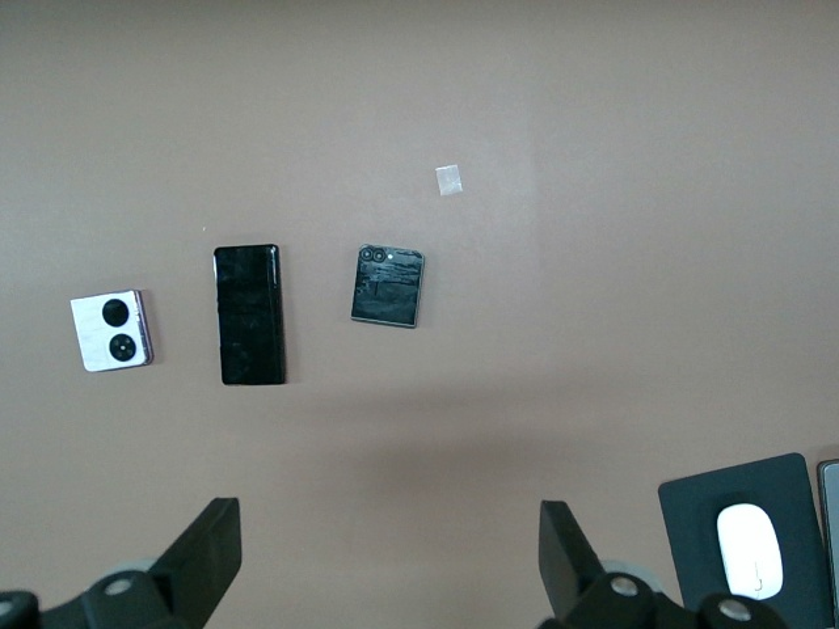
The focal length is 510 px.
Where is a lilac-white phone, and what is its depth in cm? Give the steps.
Pixel: (112, 332)
Opposite edges: (105, 293), (118, 368)
Size in the image = sqrt((118 - 105)^2 + (368 - 293)^2) = 76 px
Real size: about 8.6 cm
Depth = focal length * real size / size in the image = 510 * 8.6 / 76 = 57.7 cm
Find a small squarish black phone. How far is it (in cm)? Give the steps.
Pixel: (390, 285)
Opposite edges: (382, 324), (392, 248)
Size in the image = sqrt((392 - 382)^2 + (324 - 248)^2) = 77 px
Real size: about 8.4 cm
Depth = focal length * real size / size in the image = 510 * 8.4 / 77 = 55.6 cm
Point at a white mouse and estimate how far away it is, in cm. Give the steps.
Pixel: (749, 545)
Opposite edges: (721, 557), (779, 546)
Size in the image = sqrt((779 - 721)^2 + (557 - 546)^2) = 59 px
Real size: about 6.1 cm
Depth = focal length * real size / size in the image = 510 * 6.1 / 59 = 52.7 cm
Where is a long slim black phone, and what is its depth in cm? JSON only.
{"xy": [249, 312], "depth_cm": 56.6}
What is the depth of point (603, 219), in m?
0.543
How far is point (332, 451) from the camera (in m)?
0.582
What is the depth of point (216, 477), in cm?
59.3
